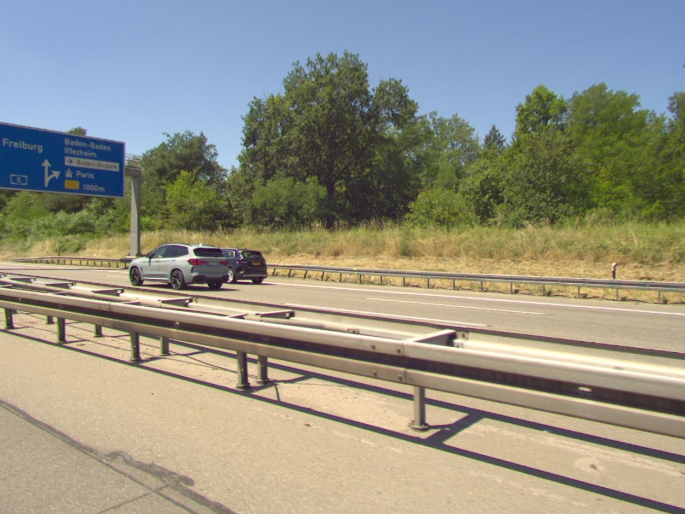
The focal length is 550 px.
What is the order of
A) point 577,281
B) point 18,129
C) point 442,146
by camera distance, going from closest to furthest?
point 577,281
point 18,129
point 442,146

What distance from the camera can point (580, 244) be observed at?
24237 mm

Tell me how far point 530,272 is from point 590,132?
29.1 meters

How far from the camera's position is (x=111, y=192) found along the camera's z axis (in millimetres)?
43198

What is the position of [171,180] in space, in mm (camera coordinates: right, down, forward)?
(-21837, -9573, 68985)

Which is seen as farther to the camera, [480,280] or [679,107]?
[679,107]

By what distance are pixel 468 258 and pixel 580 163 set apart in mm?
15179

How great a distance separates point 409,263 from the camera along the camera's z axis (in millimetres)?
28812

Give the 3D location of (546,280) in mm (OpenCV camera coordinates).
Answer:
(7909, 882, 21345)

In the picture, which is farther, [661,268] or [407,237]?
[407,237]

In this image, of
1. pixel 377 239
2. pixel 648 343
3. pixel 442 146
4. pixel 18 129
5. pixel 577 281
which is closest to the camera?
pixel 648 343

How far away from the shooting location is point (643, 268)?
71.7ft

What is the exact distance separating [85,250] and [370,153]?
99.8ft

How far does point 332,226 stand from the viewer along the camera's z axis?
139ft

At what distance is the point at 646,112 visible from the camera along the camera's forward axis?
46.3 meters

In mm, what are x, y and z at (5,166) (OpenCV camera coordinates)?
(-23436, -6112, 37143)

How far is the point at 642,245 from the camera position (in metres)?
22.6

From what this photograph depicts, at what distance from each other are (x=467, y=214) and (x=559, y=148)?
9314mm

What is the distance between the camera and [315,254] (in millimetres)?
33533

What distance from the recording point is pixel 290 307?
47.4 feet

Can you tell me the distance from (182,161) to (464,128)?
116 ft

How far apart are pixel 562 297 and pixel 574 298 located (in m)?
0.42

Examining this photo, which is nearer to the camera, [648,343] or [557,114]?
[648,343]
